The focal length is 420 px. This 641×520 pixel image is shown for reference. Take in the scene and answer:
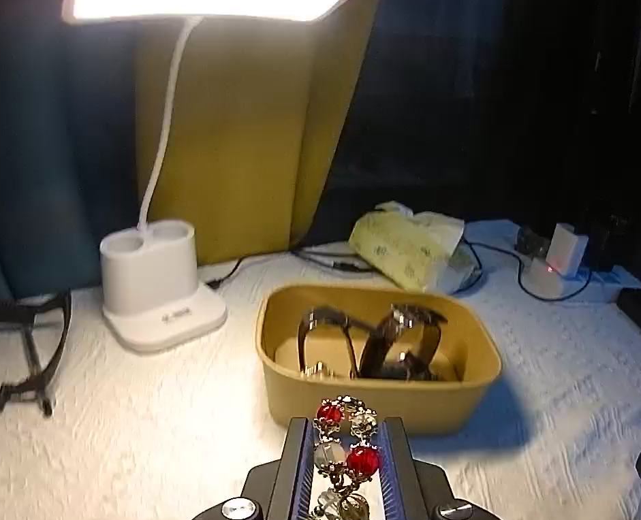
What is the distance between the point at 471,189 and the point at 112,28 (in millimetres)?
607

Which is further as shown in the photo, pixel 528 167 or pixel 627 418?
pixel 528 167

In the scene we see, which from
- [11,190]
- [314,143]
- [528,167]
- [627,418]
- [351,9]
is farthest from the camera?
[528,167]

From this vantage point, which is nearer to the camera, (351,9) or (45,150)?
(45,150)

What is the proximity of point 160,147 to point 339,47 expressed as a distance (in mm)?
200

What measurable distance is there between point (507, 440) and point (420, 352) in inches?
3.76

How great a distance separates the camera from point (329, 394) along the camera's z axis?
23.6 cm

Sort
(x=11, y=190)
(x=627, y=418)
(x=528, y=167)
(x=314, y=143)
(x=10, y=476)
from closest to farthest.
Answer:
1. (x=10, y=476)
2. (x=627, y=418)
3. (x=11, y=190)
4. (x=314, y=143)
5. (x=528, y=167)

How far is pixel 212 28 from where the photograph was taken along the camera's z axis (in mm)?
329

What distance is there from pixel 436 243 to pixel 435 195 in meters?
0.24

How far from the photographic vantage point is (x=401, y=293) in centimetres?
33.6

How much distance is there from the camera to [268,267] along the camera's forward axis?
470 millimetres

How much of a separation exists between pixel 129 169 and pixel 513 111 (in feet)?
2.39

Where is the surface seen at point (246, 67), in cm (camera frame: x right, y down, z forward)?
(-6.9, -18.1, 36.0)

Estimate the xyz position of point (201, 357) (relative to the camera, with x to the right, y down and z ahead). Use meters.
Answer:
(-0.096, 0.076, 0.319)

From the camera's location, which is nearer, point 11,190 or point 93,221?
point 11,190

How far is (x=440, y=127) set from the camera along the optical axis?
2.200ft

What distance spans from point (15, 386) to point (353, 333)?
276 mm

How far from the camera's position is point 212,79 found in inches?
14.01

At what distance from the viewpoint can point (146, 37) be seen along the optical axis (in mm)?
327

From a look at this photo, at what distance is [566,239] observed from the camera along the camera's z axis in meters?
0.46

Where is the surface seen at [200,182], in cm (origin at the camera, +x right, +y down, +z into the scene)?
(-12.0, -8.1, 40.8)

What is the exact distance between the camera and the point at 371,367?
277 millimetres
